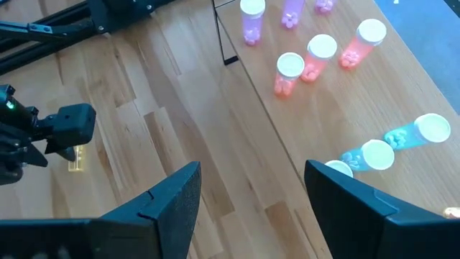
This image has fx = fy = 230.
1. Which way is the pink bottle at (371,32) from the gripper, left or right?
right
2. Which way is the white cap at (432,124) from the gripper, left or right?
right
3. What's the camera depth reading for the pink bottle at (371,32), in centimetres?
Roughly 23.1 cm from the viewpoint.
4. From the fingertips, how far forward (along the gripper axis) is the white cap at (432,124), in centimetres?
About 9.7 cm.
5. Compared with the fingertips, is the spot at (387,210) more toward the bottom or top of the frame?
The spot at (387,210) is nearer the bottom of the frame than the fingertips.
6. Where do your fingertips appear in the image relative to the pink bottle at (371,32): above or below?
In the image, the fingertips are below the pink bottle at (371,32).
